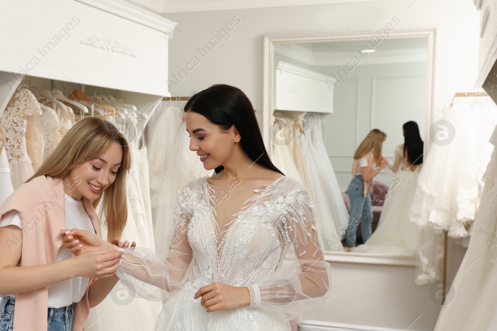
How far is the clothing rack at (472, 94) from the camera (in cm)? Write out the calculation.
Edges: (454, 94), (487, 93)
Actual size: about 22.9 cm
Size in the image = sqrt((487 - 454)^2 + (94 - 93)^2) = 33 px
Focal length: about 540 px
Distance from the camera = focal length * actual size / size in the image = 540 * 22.9 / 33 = 374.7 cm
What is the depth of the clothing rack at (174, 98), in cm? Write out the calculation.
Edges: (162, 98), (189, 98)
Actual size: about 21.6 cm
Size in the image = 189 - 162 = 27 px
Distance from the camera = focal length * actual size / size in the image = 540 * 21.6 / 27 = 432.0 cm
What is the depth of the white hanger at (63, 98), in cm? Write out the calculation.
Edges: (49, 91), (88, 109)
Actual size: about 22.5 cm
Size in the image = sqrt((88 - 49)^2 + (109 - 91)^2) = 43 px
Distance from the camera = focal length * actual size / size in the image = 540 * 22.5 / 43 = 282.6 cm
